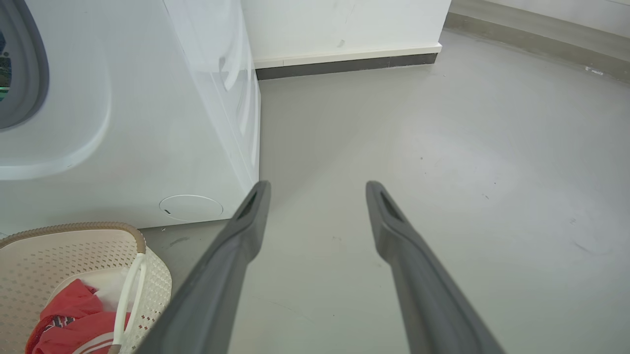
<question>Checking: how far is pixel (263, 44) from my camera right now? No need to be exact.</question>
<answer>0.83 metres.</answer>
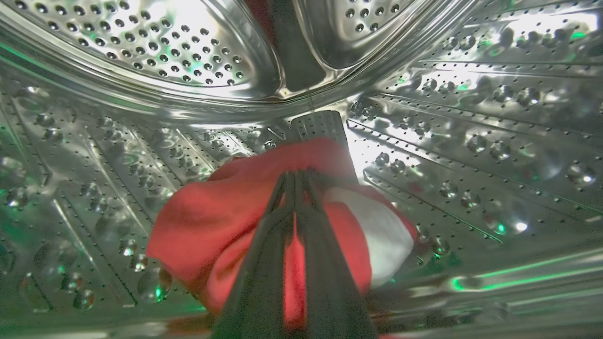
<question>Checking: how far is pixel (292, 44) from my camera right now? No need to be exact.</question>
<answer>0.28 metres.</answer>
